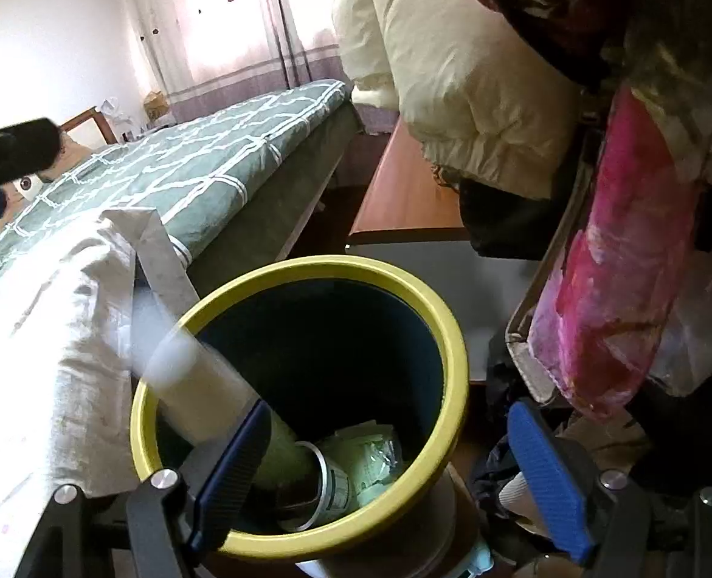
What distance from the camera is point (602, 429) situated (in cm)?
22.1

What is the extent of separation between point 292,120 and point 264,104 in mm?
585

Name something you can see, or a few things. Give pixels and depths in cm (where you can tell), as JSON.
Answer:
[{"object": "wrapper", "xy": [373, 452], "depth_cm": 34.1}, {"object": "can", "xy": [331, 487], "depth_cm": 30.3}, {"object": "bottle", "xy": [210, 385]}]

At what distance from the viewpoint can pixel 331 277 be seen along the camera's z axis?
0.307m

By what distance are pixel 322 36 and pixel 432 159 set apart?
286.6cm

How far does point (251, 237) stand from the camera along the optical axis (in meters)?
1.074

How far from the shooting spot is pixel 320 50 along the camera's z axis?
2438mm

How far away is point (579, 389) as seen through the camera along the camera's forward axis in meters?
0.146

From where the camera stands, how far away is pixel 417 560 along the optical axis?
0.323 meters

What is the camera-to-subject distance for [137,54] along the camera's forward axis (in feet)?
8.411

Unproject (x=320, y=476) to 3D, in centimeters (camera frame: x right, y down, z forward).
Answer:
(-3.6, 17.6, 32.0)

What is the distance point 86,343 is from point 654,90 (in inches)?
14.96

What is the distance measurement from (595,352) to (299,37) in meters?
3.054

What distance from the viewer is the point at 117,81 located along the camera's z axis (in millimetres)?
2501

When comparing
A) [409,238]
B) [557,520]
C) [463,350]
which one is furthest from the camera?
[409,238]

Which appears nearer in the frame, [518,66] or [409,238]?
[518,66]

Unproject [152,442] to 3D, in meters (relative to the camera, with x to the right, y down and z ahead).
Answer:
(-0.141, 0.101, 0.210)

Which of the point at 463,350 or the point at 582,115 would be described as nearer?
the point at 582,115
